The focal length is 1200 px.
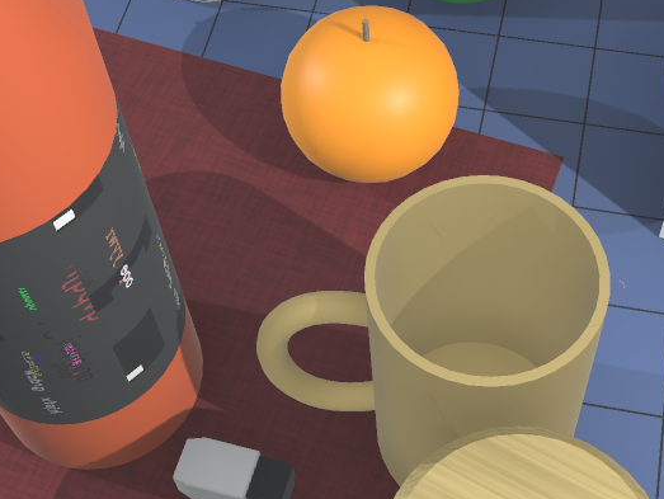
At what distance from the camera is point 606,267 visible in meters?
0.342

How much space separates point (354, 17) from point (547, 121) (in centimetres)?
10.1

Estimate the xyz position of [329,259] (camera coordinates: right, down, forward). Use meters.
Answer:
(-0.001, 0.004, 0.475)

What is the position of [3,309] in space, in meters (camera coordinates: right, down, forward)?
(-0.091, 0.016, 0.335)

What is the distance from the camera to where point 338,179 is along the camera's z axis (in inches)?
19.51

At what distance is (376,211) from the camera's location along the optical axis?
19.13 inches

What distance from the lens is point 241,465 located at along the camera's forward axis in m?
0.414

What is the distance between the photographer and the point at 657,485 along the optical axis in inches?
16.45

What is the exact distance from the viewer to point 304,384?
40.3 centimetres

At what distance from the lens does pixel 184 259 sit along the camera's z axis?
18.89 inches

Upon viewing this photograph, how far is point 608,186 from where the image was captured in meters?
0.486
